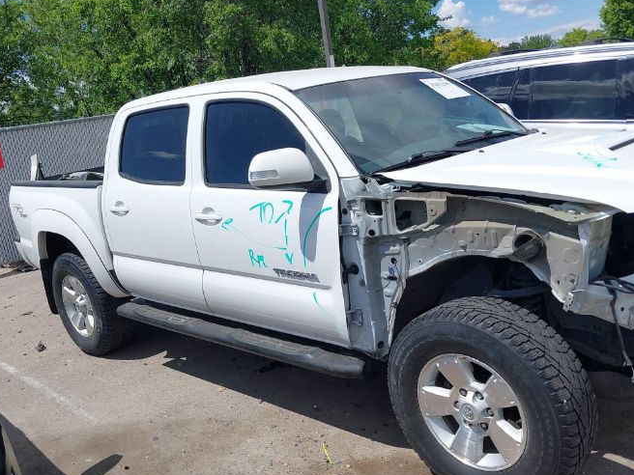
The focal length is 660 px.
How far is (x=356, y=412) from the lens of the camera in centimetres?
418

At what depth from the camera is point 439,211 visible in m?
3.05

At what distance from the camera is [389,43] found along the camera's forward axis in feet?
61.4

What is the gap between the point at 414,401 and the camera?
127 inches

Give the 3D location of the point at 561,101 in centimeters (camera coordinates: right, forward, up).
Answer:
(236, 641, 131)

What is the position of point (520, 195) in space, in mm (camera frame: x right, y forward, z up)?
(863, 2815, 179)

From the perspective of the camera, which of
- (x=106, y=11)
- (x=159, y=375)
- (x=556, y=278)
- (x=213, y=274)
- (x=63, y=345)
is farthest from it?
(x=106, y=11)

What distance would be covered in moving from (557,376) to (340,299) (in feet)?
3.72

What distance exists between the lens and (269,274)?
3812mm

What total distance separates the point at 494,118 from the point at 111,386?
3455 mm

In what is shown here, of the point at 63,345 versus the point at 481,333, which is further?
the point at 63,345

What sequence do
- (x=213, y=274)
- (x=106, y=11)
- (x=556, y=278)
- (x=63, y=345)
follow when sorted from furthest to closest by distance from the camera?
(x=106, y=11) > (x=63, y=345) > (x=213, y=274) > (x=556, y=278)

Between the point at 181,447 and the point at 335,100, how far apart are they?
231cm

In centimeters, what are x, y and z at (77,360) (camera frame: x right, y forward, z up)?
(-210, 575, -108)

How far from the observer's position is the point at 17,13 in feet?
66.0

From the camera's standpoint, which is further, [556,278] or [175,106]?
[175,106]

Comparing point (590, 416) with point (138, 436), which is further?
point (138, 436)

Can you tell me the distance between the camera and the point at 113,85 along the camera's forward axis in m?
15.1

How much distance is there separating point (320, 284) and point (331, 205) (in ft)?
1.47

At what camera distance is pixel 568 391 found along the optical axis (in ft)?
9.03

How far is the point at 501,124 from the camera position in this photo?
13.9 ft

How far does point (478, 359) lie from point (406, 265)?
570 millimetres

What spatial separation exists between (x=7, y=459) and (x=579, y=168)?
268cm
